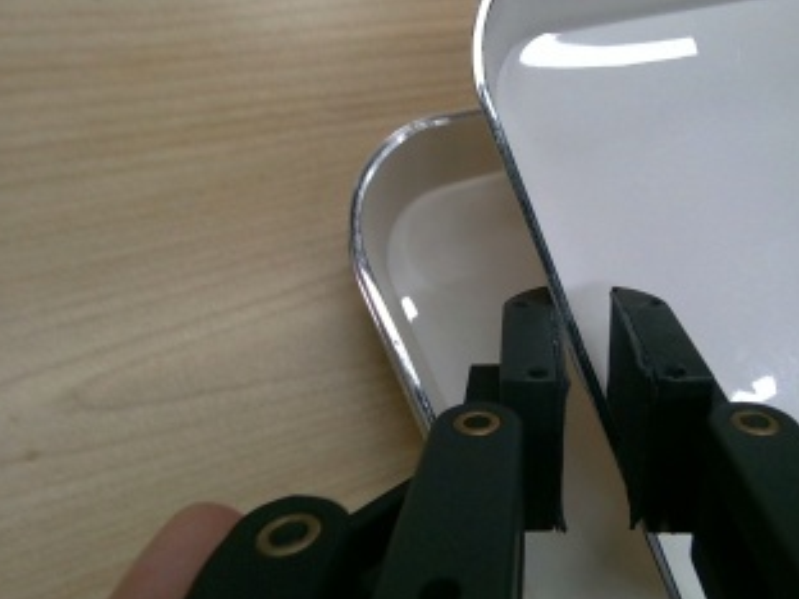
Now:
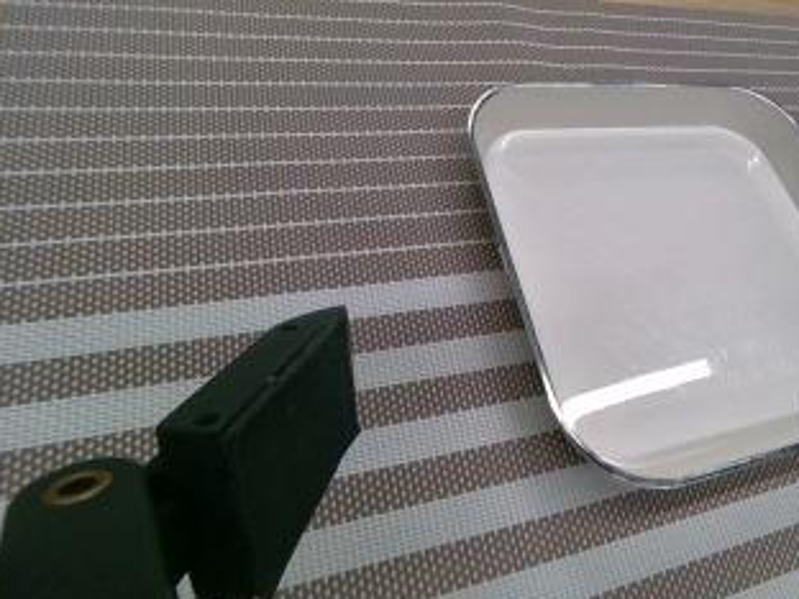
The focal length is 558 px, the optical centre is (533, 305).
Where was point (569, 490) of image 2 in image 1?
out of view
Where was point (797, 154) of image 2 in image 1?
out of view
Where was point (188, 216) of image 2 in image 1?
out of view
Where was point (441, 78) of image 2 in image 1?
out of view
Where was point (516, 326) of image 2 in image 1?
out of view
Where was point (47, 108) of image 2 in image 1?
out of view
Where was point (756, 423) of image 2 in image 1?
out of view
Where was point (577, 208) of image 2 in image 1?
out of view
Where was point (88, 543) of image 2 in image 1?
on the gripper
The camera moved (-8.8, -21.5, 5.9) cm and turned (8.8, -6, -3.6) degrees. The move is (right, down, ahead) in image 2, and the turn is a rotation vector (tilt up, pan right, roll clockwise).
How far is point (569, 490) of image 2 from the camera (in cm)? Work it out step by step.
Same point in image 1: out of view, so can't triangulate
Depth ≈ 15.8 cm
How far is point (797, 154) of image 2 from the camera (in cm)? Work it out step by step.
Same point in image 1: out of view, so can't triangulate
Depth ≈ 23.9 cm
